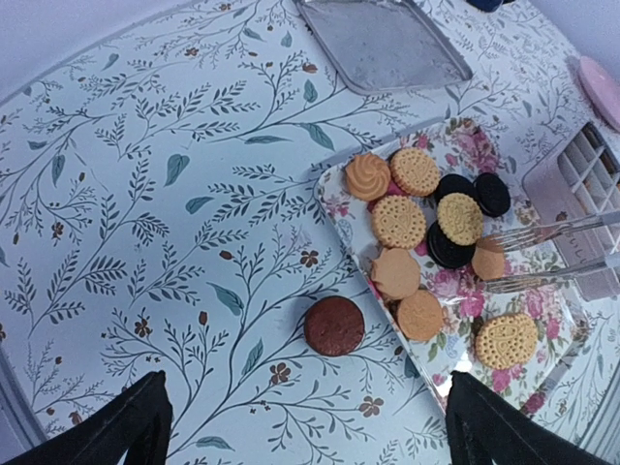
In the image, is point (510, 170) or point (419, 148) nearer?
point (419, 148)

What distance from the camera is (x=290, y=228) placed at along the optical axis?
260 millimetres

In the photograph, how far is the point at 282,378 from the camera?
223mm

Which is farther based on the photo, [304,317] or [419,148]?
[419,148]

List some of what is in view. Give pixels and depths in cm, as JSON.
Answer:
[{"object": "floral plate", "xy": [544, 366], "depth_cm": 25.7}, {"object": "golden cookie", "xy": [489, 263], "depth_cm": 26.9}]

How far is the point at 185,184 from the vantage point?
25.6cm

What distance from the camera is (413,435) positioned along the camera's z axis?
0.222m

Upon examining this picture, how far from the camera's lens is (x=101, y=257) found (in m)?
0.225

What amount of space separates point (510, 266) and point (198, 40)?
40.3 cm

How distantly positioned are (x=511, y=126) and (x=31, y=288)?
21.36 inches

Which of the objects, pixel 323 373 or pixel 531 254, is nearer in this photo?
pixel 323 373

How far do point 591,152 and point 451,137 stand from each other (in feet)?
0.724

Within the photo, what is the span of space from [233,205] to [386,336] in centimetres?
15.9

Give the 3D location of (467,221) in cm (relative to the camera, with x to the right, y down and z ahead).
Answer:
(13.8, -0.6, 26.3)

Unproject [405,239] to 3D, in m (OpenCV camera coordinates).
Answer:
(0.079, 0.009, 0.258)

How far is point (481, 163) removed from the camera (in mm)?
319

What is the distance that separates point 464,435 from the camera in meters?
0.078

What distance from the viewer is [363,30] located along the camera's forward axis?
358 mm
